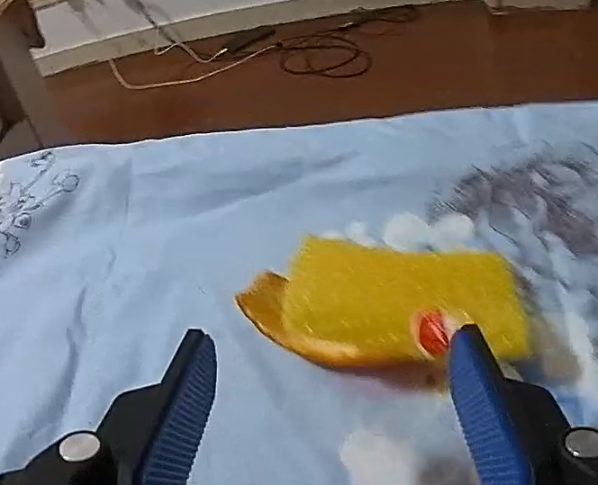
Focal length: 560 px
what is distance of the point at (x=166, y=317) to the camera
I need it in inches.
Approx. 9.1 inches
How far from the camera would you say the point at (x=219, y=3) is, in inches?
Approx. 61.8 inches
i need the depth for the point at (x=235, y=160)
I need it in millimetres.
Approx. 282 millimetres
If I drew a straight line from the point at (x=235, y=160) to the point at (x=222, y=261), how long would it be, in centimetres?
Approx. 6.2 centimetres
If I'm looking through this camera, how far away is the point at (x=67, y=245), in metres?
Approx. 0.276 metres
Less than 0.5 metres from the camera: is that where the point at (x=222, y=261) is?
Yes
